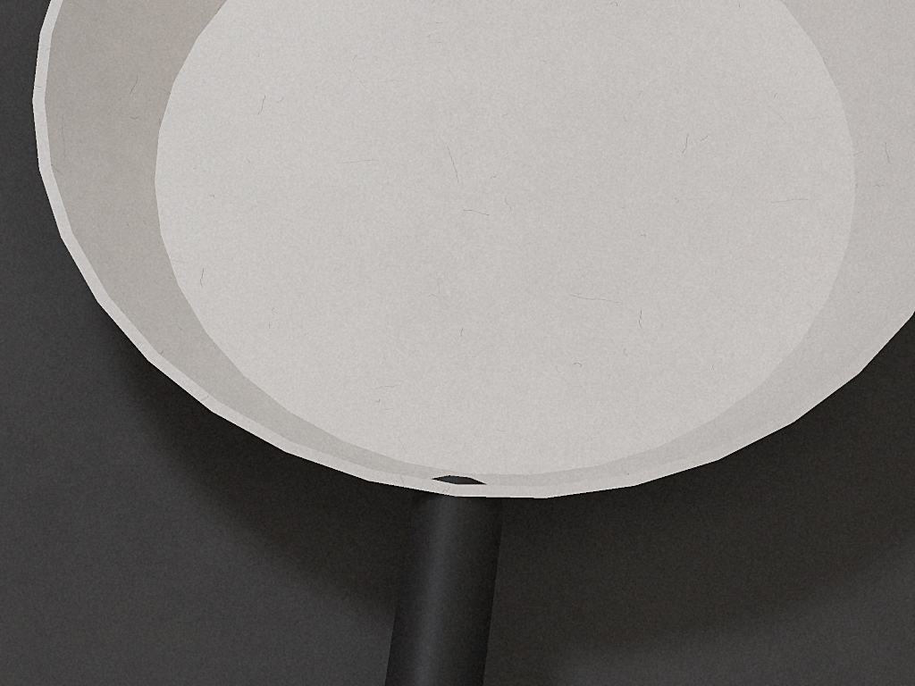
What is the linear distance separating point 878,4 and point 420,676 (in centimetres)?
23.9

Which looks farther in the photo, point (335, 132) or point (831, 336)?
point (335, 132)

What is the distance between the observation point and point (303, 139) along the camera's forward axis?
76.9 cm

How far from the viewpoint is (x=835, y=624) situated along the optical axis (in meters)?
0.704

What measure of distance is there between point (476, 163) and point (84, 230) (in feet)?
0.368

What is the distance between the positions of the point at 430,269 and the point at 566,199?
1.64 inches

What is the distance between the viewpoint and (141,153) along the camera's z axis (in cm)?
76.0

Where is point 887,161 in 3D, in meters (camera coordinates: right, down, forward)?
(0.112, -0.047, 0.751)

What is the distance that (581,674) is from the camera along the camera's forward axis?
2.288 ft

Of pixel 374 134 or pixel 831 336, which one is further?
pixel 374 134

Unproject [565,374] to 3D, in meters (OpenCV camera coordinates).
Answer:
(0.027, 0.008, 0.734)

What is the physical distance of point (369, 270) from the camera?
0.749 metres

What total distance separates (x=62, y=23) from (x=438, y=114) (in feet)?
0.341

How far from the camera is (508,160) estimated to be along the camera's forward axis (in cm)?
76.6

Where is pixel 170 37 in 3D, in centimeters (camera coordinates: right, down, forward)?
(-7.7, -8.2, 77.7)

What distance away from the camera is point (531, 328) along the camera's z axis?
74.1cm

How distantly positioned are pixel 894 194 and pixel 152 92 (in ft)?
0.650

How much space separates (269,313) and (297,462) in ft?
0.138

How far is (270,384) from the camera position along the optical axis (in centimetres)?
73.2

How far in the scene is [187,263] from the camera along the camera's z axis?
2.461 feet
